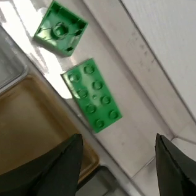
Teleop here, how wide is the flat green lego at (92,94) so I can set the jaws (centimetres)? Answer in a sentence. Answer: The breadth of the flat green lego at (92,94) is about 3 centimetres.
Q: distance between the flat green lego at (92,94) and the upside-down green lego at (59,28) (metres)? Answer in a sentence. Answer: In the real scene, the flat green lego at (92,94) and the upside-down green lego at (59,28) are separated by 0.06 metres, point to point.
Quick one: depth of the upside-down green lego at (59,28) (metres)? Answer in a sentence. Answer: The camera is separated from the upside-down green lego at (59,28) by 0.19 metres.
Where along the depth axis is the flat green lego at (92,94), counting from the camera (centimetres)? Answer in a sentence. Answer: The flat green lego at (92,94) appears at a camera distance of 22 centimetres.
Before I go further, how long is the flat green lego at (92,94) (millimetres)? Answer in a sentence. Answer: Based on the photo, the length of the flat green lego at (92,94) is estimated at 62 millimetres.
